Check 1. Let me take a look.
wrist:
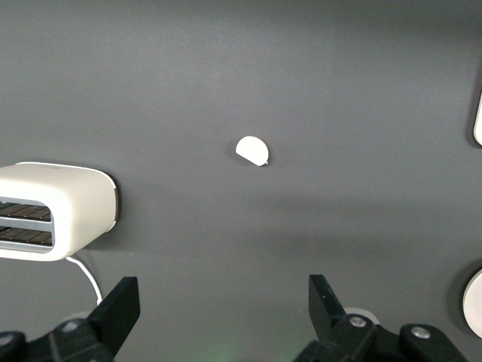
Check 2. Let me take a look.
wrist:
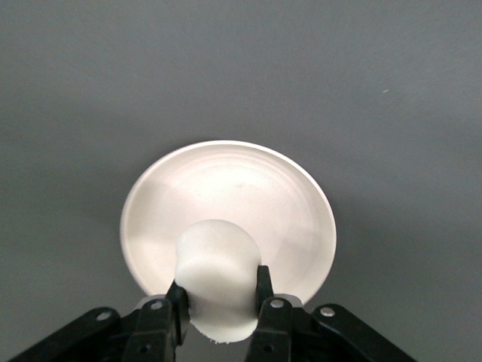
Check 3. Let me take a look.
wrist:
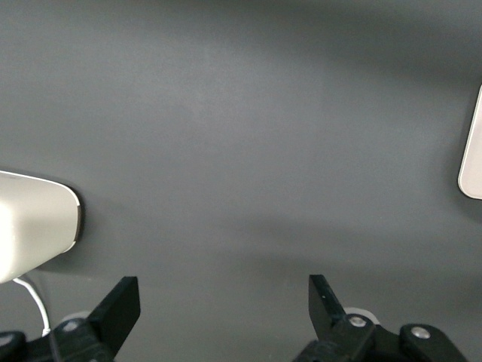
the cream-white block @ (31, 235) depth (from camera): 0.422 metres
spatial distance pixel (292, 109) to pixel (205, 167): 0.188 metres
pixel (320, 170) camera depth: 0.532 metres
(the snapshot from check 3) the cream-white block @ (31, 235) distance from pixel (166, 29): 0.395 metres
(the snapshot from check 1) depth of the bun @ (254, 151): 0.537 metres
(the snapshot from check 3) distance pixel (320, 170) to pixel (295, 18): 0.264 metres
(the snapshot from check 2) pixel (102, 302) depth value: 0.342 metres
